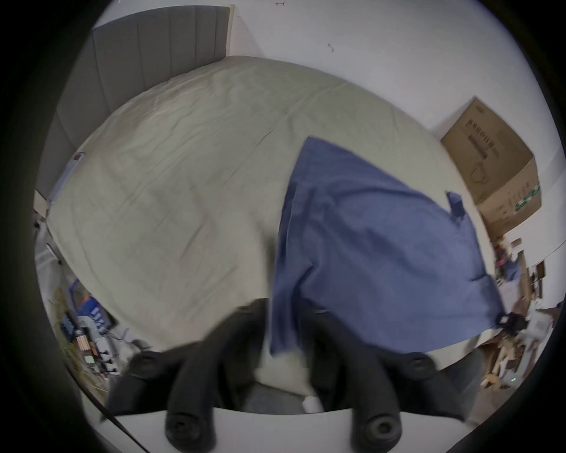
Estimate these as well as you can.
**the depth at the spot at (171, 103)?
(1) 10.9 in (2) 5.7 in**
(1)

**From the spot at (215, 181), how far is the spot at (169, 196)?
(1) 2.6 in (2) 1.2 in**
(1)

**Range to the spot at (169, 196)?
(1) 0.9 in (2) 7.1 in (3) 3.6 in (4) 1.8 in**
(2)

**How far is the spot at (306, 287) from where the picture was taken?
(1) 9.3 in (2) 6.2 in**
(2)

